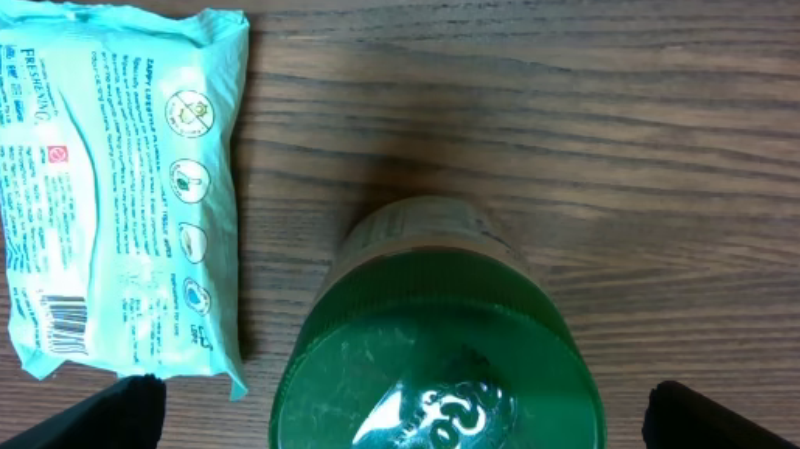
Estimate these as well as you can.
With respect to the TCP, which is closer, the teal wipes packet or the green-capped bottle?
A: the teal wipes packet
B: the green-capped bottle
B
